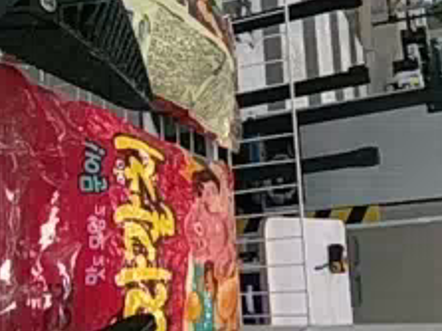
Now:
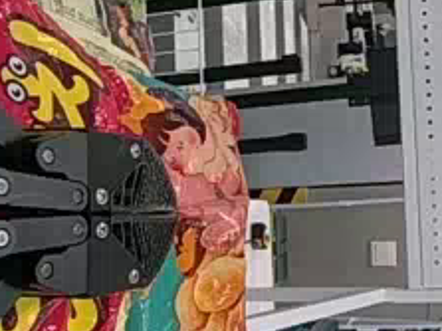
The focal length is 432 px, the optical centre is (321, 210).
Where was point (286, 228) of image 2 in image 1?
[358, 250]
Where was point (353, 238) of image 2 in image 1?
[432, 258]
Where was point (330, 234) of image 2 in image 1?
[404, 254]
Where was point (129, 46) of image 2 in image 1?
[210, 23]
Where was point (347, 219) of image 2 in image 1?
[423, 237]
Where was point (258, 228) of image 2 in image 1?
[336, 251]
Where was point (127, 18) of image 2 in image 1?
out of view
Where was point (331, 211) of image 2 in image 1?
[405, 229]
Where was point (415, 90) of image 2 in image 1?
out of view
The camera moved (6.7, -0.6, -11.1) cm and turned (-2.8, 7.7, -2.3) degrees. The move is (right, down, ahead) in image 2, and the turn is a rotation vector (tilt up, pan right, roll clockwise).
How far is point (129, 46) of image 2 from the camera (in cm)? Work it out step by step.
Match in image 1: (210, 23)
Lens distortion: small
Corrected for the turn = (210, 23) rotated by (2.8, -7.7, 2.3) degrees = (151, -18)
Shift in y = -18 − 46 = -64 px
Pixels from centre = -18 − 210 = -228 px
Depth = (focal length × move down − pixels from centre × move ahead) ÷ shift = (432 × (-0.6) − (-228) × (-11.1)) ÷ (-64) = (-259.2 − 2530.8) ÷ (-64) = -2790 ÷ (-64) = 43.6 cm
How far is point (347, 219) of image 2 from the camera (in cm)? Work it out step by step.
Match in image 1: (423, 237)
Lens distortion: small
Corrected for the turn = (423, 237) rotated by (2.8, -7.7, 2.3) degrees = (362, 218)
Shift in x = 362 − 347 = 15 px
Pixels from centre = 362 − 321 = 41 px
Depth = (focal length × move right − pixels from centre × move ahead) ÷ shift = (432 × 6.7 − 41 × (-11.1)) ÷ 15 = (2894.4 − (-455.1)) ÷ 15 = 3349.5 ÷ 15 = 223.3 cm
